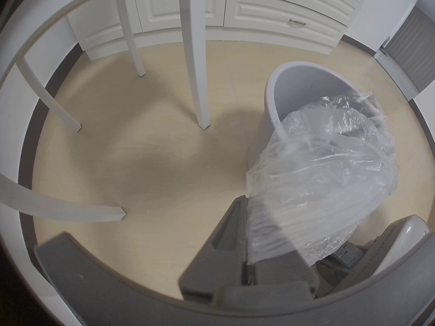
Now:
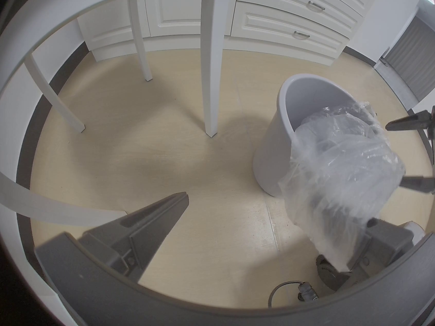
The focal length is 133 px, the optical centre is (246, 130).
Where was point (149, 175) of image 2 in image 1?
[144, 170]
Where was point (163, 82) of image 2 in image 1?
[156, 77]
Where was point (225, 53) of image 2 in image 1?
[218, 44]
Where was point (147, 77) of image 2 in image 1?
[140, 73]
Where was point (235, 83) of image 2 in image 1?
[228, 74]
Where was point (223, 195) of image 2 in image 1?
[217, 188]
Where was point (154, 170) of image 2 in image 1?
[149, 165]
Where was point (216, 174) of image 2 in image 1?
[210, 167]
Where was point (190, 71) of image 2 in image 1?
[183, 64]
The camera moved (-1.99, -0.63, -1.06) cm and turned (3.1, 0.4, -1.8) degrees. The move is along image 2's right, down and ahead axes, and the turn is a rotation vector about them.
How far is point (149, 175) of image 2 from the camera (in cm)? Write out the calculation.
Match in image 1: (144, 170)
Lens distortion: too large to triangulate
Depth by eye ≈ 29.0 cm
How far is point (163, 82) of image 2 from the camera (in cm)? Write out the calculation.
Match in image 1: (156, 77)
Lens distortion: too large to triangulate
Depth by eye ≈ 45.7 cm
